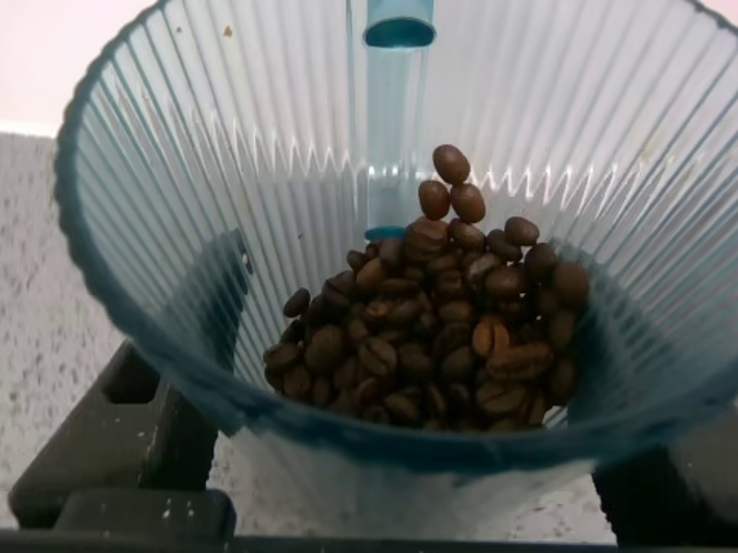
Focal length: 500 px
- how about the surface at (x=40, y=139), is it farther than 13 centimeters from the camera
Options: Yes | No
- Yes
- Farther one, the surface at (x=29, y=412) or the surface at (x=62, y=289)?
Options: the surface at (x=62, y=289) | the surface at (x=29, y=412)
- the surface at (x=62, y=289)
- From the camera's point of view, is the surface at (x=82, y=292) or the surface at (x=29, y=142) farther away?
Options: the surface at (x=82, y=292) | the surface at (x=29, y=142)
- the surface at (x=29, y=142)
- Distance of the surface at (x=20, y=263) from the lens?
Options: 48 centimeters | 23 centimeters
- 23 centimeters
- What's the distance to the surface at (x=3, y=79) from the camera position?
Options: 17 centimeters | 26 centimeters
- 26 centimeters
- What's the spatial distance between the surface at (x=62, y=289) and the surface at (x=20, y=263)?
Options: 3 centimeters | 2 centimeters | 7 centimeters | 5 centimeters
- 3 centimeters
